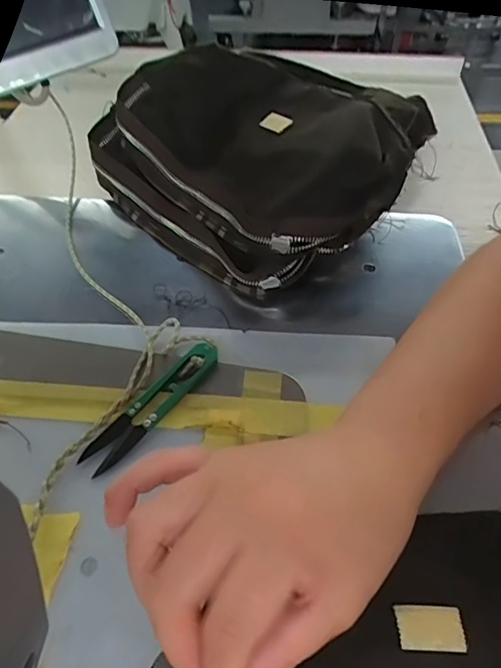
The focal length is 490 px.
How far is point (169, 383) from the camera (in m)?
0.302
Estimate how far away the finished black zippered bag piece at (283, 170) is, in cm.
41.9
